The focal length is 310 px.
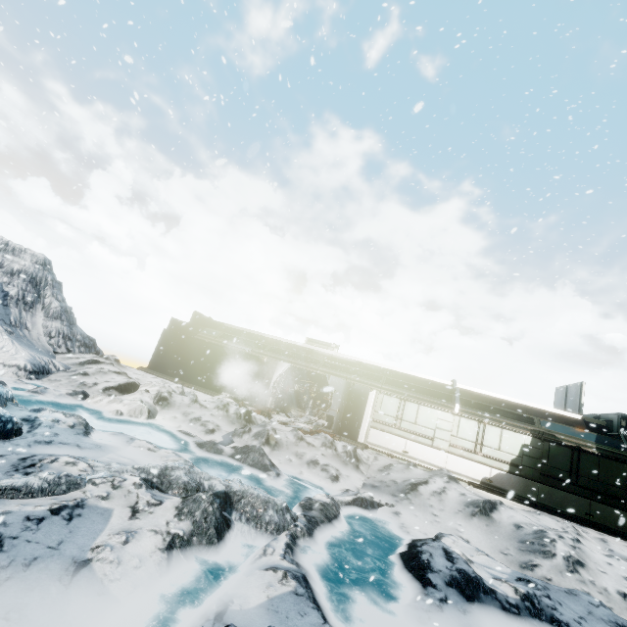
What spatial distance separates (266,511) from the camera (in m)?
6.29

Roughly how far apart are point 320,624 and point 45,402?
11110 mm

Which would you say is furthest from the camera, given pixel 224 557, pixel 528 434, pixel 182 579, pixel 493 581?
pixel 528 434

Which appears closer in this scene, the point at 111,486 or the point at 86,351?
the point at 111,486

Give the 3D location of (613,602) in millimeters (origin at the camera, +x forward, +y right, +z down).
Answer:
(7320, 7011, 6737)

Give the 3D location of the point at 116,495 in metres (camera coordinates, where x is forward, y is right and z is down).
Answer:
(5.10, -3.21, 2.96)

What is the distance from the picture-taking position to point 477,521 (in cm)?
974

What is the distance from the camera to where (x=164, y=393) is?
13.2m

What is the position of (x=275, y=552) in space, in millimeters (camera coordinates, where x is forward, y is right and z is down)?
(5297, -637, 4031)

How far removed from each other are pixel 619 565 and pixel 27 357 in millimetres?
21317

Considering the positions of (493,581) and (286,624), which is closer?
(286,624)

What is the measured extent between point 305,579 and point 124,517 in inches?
113

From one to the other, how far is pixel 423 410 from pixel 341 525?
8.93m

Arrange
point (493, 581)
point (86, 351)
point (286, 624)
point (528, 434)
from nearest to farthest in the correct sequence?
point (286, 624), point (493, 581), point (528, 434), point (86, 351)

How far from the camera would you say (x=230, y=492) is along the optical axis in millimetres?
6539

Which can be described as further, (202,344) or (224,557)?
(202,344)

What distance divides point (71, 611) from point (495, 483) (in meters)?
15.3

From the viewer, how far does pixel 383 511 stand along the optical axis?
9.45 m

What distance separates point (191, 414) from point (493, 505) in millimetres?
11385

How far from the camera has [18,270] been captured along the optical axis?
16.7 meters

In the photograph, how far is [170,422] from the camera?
39.4 feet

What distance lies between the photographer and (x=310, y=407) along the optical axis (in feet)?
77.2

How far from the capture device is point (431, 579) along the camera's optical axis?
587cm
